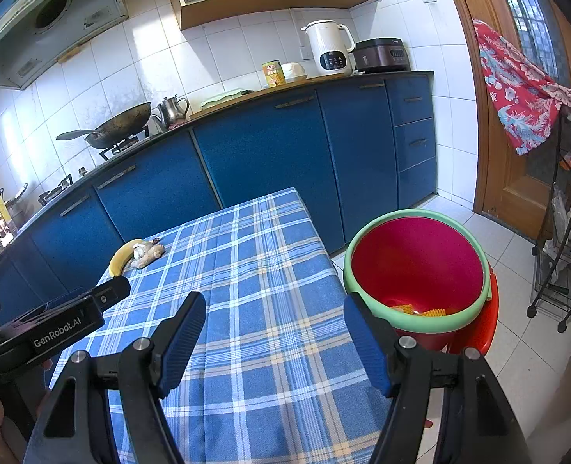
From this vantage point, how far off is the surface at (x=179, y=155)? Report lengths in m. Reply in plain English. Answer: From the lens, the surface at (x=179, y=155) is about 0.683 metres away.
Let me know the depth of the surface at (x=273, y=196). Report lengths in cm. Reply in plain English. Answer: The surface at (x=273, y=196) has a depth from the camera of 58.2 centimetres.
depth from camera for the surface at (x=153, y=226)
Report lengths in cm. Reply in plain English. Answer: In camera coordinates, the surface at (x=153, y=226) has a depth of 74.0 centimetres.
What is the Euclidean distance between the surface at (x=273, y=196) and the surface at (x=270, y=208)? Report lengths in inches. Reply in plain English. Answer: The surface at (x=273, y=196) and the surface at (x=270, y=208) sit about 2.4 inches from each other.
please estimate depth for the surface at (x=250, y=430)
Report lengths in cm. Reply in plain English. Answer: The distance between the lens and the surface at (x=250, y=430) is 16.7 centimetres.
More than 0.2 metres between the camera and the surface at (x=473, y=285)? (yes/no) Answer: Yes
